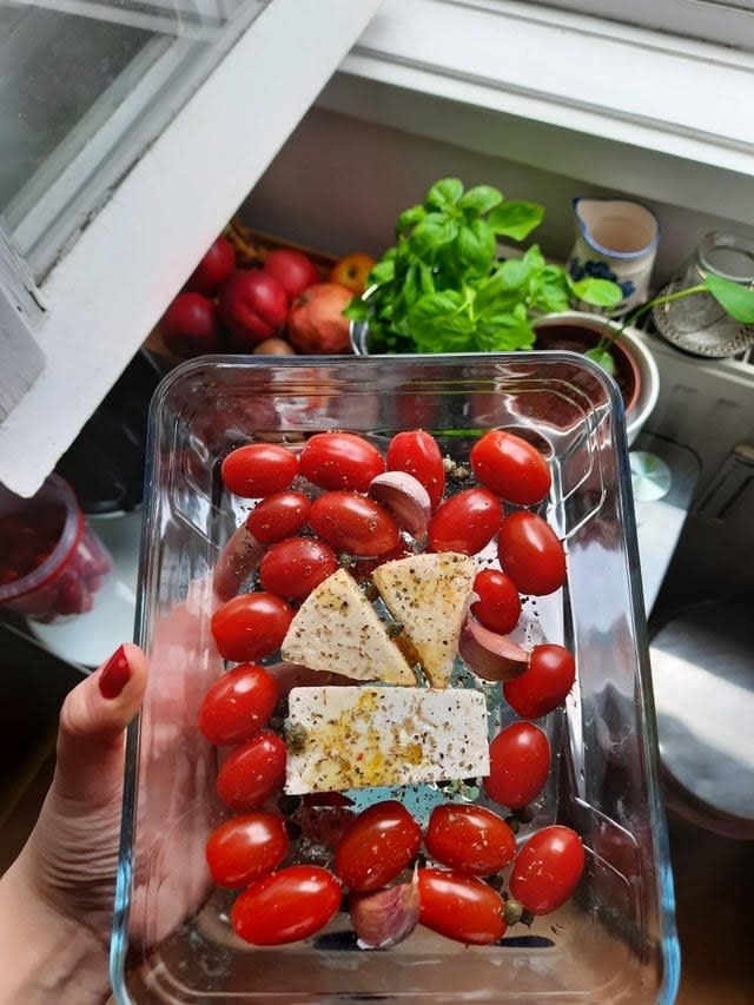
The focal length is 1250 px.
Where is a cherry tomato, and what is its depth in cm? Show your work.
Position in the image: (286, 906)
Edge pixels: (233, 927), (338, 885)
Apparent size = √((338 − 233)² + (927 − 885)²) = 113 px
True size ≈ 4.0 cm
Distance from the camera = focal length × true size / apparent size = 1250 × 4.0 / 113 = 44.2 cm
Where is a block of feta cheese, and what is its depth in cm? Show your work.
Position in the image: (384, 736)
Edge pixels: (288, 741), (485, 732)
Apparent size = √((485 − 288)² + (741 − 732)²) = 197 px
True size ≈ 7.1 cm
Distance from the camera = focal length × true size / apparent size = 1250 × 7.1 / 197 = 45.1 cm
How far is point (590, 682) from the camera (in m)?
0.484
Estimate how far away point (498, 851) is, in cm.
44.9
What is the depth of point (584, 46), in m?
0.563
